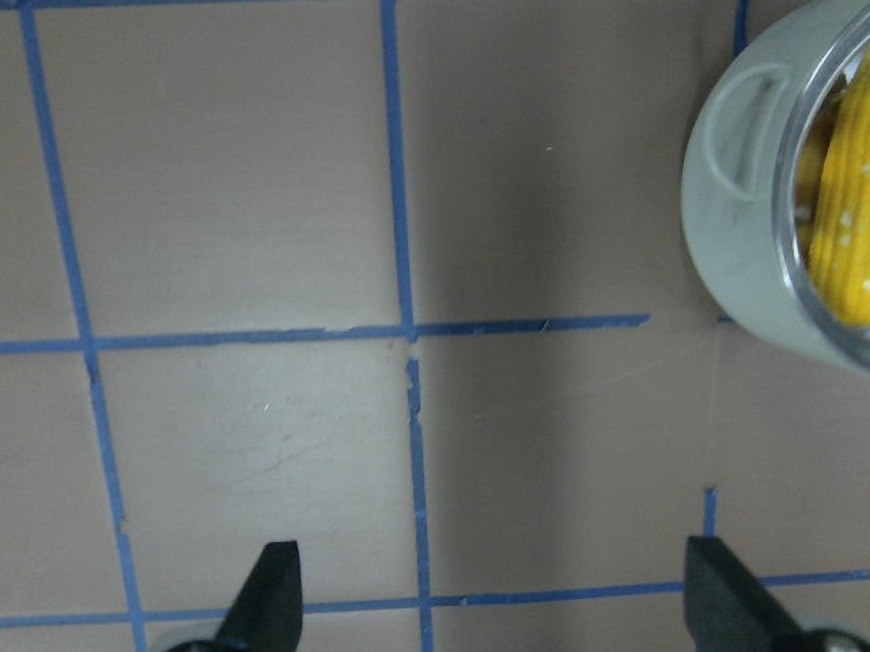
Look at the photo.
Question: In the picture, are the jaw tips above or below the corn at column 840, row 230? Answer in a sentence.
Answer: The jaw tips appear below the corn at column 840, row 230 in the picture.

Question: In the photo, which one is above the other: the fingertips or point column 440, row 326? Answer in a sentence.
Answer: Point column 440, row 326 appears above the fingertips in the photo.

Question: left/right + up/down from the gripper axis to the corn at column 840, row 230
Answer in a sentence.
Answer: Shift 24.9 centimeters right and 9.5 centimeters up.

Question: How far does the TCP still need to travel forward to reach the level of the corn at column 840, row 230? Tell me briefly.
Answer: 25.8 centimeters along the approach axis.

